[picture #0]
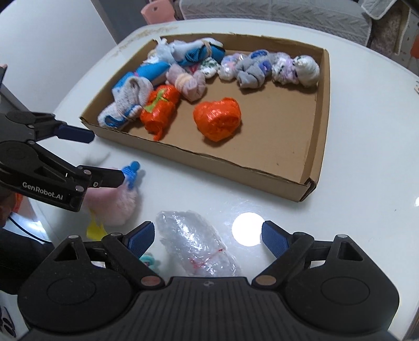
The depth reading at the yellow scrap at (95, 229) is 18.8 cm.
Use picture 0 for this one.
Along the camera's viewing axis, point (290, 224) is 17.4 cm out.
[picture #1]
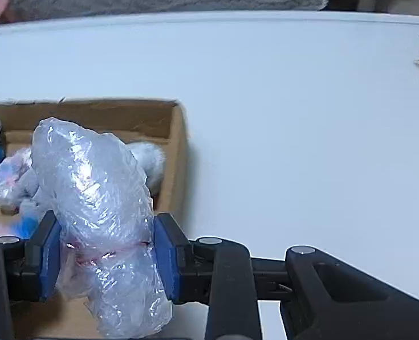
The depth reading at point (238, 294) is 8.0 cm.
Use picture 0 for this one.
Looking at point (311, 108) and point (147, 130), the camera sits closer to point (311, 108).
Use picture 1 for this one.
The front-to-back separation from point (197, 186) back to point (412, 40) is 6.8 cm.
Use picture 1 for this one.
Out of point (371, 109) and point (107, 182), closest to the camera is point (107, 182).
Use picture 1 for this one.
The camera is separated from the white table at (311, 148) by 31.9 cm.
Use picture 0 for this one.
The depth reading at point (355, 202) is 16.2 cm.
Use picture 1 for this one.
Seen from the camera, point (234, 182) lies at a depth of 30.8 cm.
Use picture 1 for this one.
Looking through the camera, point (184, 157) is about 30.0 cm away.
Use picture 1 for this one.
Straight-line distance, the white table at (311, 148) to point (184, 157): 9.6 cm.
